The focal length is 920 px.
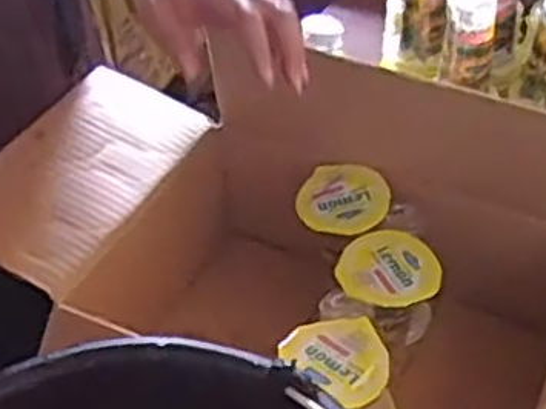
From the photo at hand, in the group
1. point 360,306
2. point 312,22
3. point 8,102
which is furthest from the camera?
point 312,22

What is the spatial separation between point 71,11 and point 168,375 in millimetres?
402

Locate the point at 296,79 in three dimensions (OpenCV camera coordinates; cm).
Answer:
(1.6, -8.4, 62.6)

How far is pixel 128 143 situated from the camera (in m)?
0.770

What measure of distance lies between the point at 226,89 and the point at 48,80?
14.3 cm

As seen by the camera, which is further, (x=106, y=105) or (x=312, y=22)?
(x=312, y=22)

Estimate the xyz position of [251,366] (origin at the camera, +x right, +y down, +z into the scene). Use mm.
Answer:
(-12, 88, 498)

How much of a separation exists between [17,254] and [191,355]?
22.5cm

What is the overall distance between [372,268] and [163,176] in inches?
7.54

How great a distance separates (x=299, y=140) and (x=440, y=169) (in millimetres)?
125

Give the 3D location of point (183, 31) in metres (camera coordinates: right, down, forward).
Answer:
(-0.060, -0.117, 0.641)

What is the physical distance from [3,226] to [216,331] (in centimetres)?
19.8

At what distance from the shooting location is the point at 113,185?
0.739 m

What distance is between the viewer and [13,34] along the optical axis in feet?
2.425

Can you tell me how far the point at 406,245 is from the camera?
0.701m

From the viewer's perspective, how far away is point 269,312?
0.806 metres

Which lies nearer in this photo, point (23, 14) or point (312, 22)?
point (23, 14)

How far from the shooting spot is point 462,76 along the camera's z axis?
87.3 cm

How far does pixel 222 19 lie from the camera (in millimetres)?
624

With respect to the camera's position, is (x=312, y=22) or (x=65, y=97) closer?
(x=65, y=97)

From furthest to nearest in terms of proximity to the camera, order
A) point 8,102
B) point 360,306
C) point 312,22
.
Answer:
point 312,22 > point 8,102 > point 360,306

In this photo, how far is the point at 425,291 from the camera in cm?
68.0

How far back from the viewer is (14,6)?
0.739 meters
